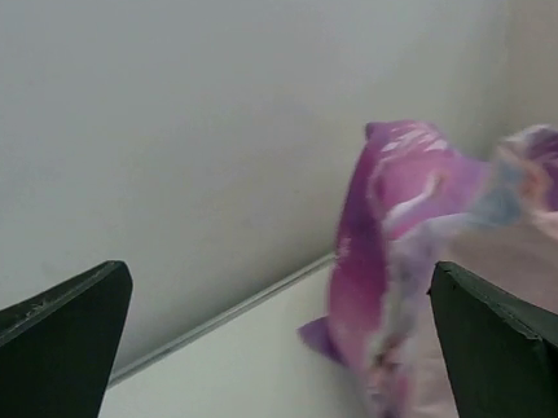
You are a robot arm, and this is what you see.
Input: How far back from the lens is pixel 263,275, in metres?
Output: Roughly 0.884 m from the viewpoint.
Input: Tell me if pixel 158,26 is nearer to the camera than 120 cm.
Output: Yes.
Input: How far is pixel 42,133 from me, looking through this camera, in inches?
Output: Estimated at 23.2 in.
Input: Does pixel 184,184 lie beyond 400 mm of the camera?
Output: Yes.
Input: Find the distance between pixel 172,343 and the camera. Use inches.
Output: It's about 33.0 in away.
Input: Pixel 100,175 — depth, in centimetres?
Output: It's roughly 65.2 cm from the lens.
